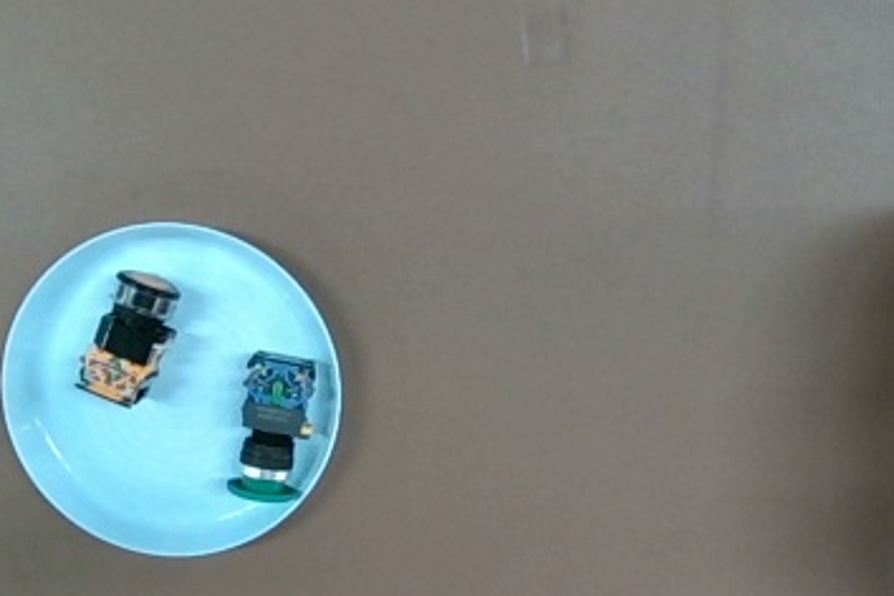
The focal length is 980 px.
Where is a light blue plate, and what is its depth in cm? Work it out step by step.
Pixel: (137, 473)
Opposite edges: (171, 223), (171, 554)
Span in pixels = 554 - 223 = 331 px
Real span ≈ 18.4 cm
Depth = focal length · real span / span in pixels = 980 · 18.4 / 331 = 54.5 cm
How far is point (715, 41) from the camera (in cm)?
52.1
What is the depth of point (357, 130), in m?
0.529
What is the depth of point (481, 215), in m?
0.536
